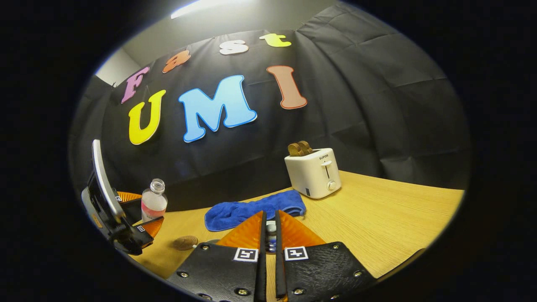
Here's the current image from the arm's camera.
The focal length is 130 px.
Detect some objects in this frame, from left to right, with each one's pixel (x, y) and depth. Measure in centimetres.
blue cloth: [223, 216], 36.3 cm
colorful letter cutout: [229, 95], 56.3 cm
colorful letter cutout: [292, 98], 62.2 cm
brown oval object: [294, 149], 47.0 cm
brown oval object: [304, 146], 45.8 cm
white toaster: [316, 175], 36.6 cm

